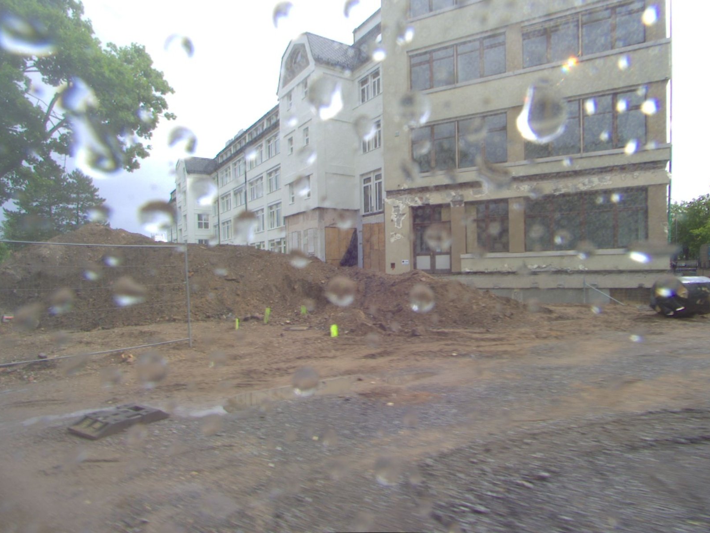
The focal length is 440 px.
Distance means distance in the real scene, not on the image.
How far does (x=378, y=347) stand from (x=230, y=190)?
204ft

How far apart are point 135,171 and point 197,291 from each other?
3921mm

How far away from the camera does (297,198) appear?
3810 centimetres

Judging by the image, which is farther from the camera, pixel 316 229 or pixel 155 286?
pixel 316 229

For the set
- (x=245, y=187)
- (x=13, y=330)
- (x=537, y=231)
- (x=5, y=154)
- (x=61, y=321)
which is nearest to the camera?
(x=13, y=330)

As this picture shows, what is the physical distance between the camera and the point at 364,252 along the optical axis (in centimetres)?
3584

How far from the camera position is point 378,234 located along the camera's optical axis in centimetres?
3420

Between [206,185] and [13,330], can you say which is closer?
[13,330]

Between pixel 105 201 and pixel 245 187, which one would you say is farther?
pixel 105 201

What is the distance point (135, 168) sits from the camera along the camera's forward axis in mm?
13115

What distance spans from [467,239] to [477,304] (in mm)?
11071

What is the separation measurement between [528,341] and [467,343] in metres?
1.38

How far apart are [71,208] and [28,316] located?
5980 centimetres

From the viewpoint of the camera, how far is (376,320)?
11784 millimetres

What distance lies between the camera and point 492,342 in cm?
901

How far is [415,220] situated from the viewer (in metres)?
27.3

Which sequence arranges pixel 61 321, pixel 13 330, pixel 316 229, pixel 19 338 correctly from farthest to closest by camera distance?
pixel 316 229
pixel 61 321
pixel 13 330
pixel 19 338

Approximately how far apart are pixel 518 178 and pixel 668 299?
10470 millimetres

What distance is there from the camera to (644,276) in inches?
718

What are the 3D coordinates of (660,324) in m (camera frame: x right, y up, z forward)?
(7.78, -1.43, 10.75)

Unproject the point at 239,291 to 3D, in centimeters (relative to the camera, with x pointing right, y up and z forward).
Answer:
(-353, -73, 1355)

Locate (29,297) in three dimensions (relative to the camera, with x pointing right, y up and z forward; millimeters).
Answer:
(-11515, -1063, 15961)

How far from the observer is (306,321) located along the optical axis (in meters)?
11.9
